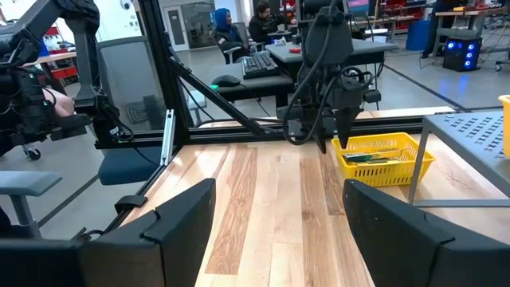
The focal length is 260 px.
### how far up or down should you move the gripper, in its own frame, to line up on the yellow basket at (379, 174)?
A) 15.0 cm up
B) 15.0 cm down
B)

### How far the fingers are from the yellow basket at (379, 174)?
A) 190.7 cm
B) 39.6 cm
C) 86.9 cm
B)

